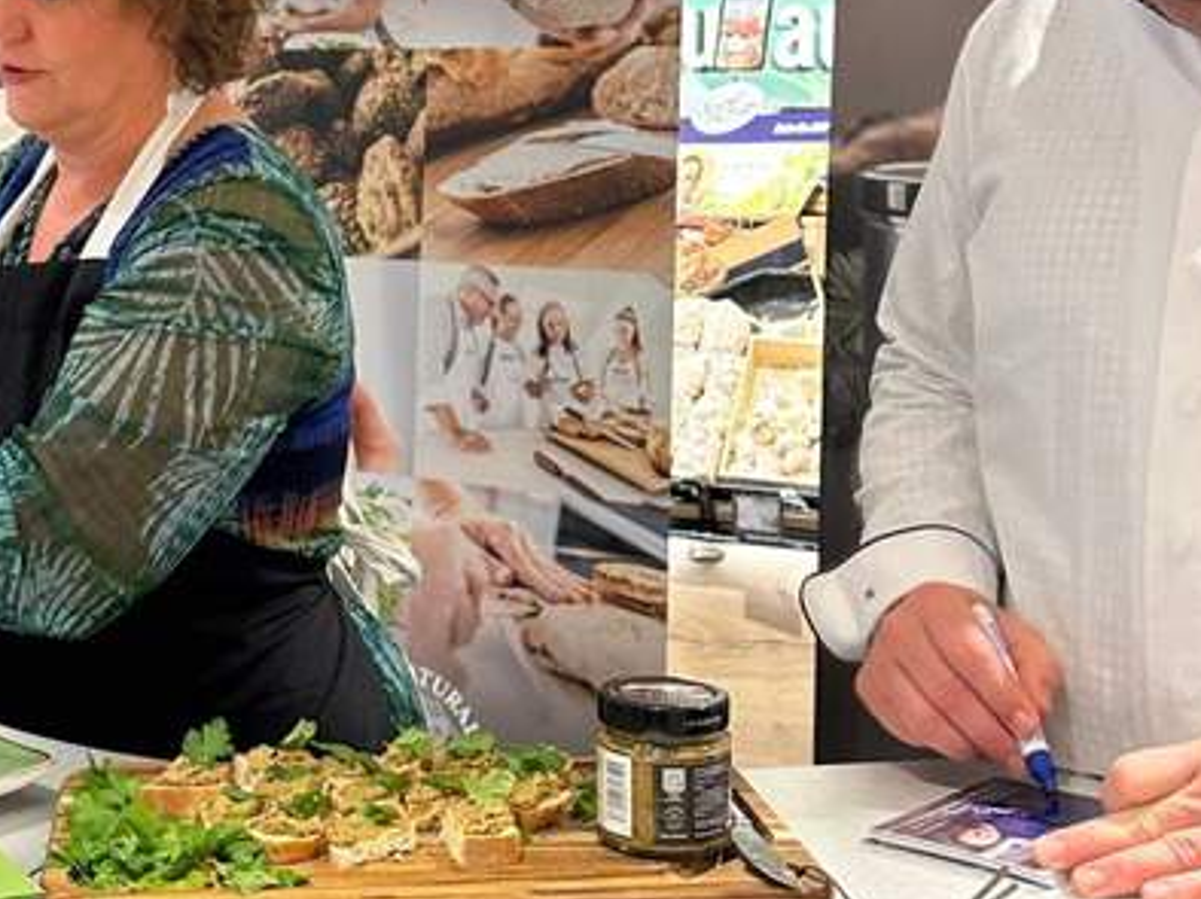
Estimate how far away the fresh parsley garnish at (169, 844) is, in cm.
170.1
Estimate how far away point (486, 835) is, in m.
1.708
